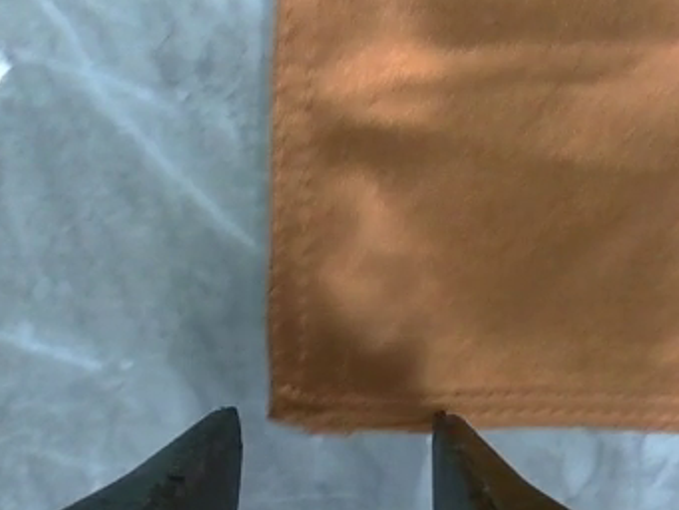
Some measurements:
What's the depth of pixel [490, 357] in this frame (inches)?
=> 6.1 in
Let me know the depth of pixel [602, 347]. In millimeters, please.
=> 157 mm
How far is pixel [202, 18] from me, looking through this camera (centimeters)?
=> 13.1 cm
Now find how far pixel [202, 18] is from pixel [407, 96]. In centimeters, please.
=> 3.6 cm
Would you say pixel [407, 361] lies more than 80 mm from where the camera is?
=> yes
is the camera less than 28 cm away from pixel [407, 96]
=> yes
